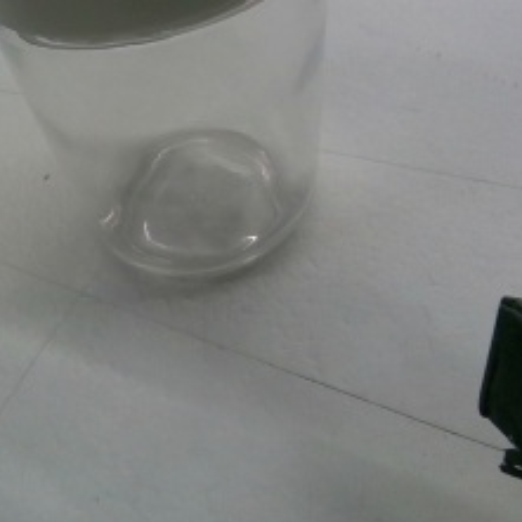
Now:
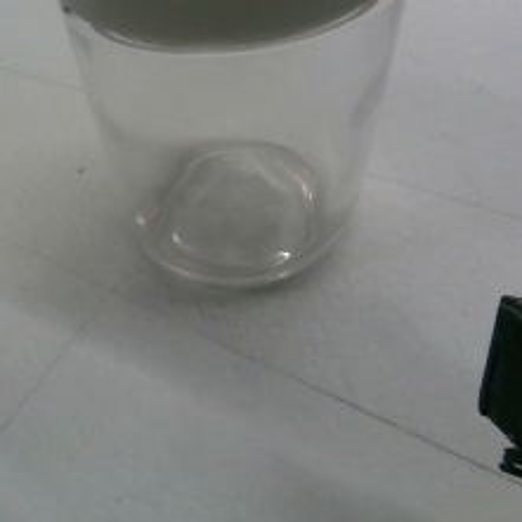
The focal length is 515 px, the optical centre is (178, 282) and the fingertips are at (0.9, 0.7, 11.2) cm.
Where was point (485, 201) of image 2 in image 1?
[447, 168]
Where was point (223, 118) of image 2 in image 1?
[171, 110]
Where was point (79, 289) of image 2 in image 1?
[49, 294]
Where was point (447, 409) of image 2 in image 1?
[418, 380]
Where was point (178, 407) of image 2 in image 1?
[151, 402]
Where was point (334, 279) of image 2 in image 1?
[299, 260]
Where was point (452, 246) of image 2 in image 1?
[416, 216]
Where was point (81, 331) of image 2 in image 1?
[53, 336]
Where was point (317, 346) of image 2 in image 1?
[286, 328]
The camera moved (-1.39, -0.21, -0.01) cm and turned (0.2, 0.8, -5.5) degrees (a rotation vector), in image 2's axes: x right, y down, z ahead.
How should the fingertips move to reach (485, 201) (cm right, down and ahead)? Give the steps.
In image 1: (447, 168)
Lens distortion: small
Corrected for the turn = (447, 168) rotated by (-0.2, -0.8, 5.5) degrees = (447, 196)
Shift in x = 447 - 485 = -38 px
Pixels from centre = 447 - 178 = 269 px
Depth = (focal length * move right - pixels from centre * move ahead) / shift = (515 * (-1.39) - 269 * (-0.01)) / (-38) = (-715.85 - (-2.69)) / (-38) = -713.16 / (-38) = 18.8 cm
Right of the camera = (x - centre x) * depth / focal length = (485 - 178) * 18.8 / 515 = 11.2 cm
Down from the camera = (y - centre y) * depth / focal length = (201 - 282) * 18.8 / 515 = -3.0 cm
Offset = (right, down, depth) - fingertips = (11.2, -3.0, 18.8) - (0.9, 0.7, 11.2) = (10.3, -3.7, 7.6) cm
Between the fingers? no
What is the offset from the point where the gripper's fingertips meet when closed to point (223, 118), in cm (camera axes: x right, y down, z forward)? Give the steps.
In image 1: (171, 110)
Lens distortion: small
Corrected for the turn = (171, 110) rotated by (-0.2, -0.8, 5.5) degrees = (180, 112)
Shift in x = 180 - 223 = -43 px
Pixels from centre = 180 - 178 = 2 px
Depth = (focal length * move right - pixels from centre * move ahead) / shift = (515 * (-1.39) - 2 * (-0.01)) / (-43) = (-715.85 - (-0.02)) / (-43) = -715.83 / (-43) = 16.6 cm
Right of the camera = (x - centre x) * depth / focal length = (223 - 178) * 16.6 / 515 = 1.5 cm
Down from the camera = (y - centre y) * depth / focal length = (118 - 282) * 16.6 / 515 = -5.3 cm
Offset = (right, down, depth) - fingertips = (1.5, -5.3, 16.6) - (0.9, 0.7, 11.2) = (0.6, -6.0, 5.4) cm
Between the fingers? no
